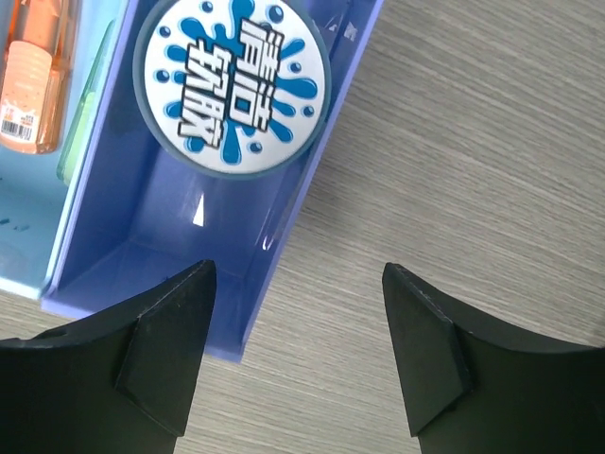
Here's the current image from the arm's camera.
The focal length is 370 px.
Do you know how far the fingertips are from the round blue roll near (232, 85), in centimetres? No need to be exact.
7 centimetres
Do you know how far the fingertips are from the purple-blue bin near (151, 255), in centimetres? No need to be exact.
9 centimetres
